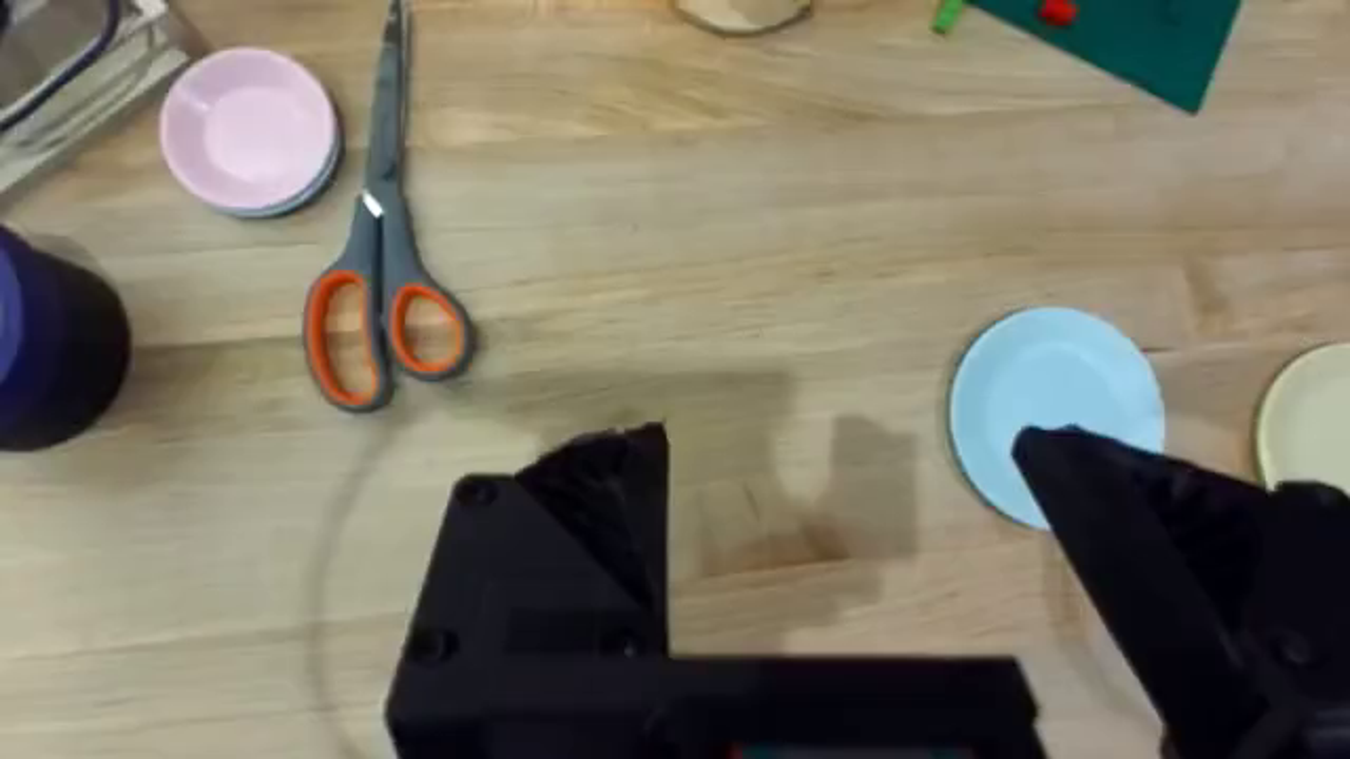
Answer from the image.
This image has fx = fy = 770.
Prompt: Determine the physical width of the small pink dish. No need to be exact.
Response: Approximately 9 cm

Prompt: How far off is the small pink dish from whoever took this picture? No need to be exact.
Response: Approximately 37 cm

